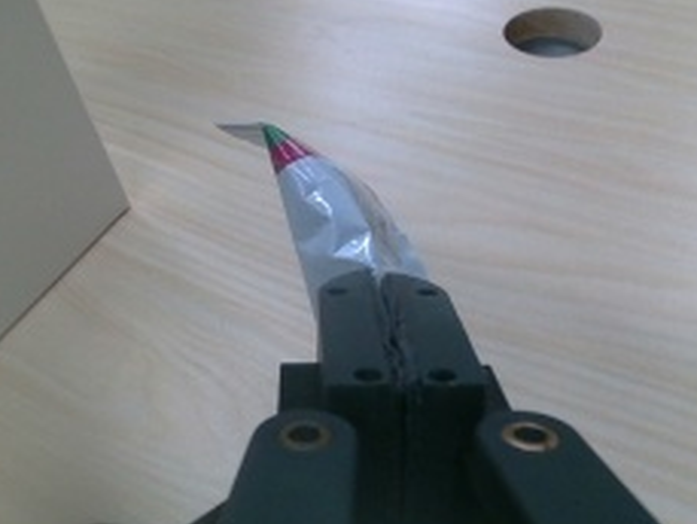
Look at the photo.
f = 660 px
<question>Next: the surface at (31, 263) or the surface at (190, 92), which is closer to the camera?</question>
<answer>The surface at (31, 263)</answer>
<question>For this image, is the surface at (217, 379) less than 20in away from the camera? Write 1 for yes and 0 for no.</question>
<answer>1</answer>
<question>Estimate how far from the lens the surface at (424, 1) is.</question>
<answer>15.4in</answer>
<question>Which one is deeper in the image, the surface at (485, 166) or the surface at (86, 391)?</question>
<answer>The surface at (485, 166)</answer>
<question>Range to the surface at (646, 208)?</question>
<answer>10.5in</answer>
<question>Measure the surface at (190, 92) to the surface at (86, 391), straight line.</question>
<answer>7.2in</answer>
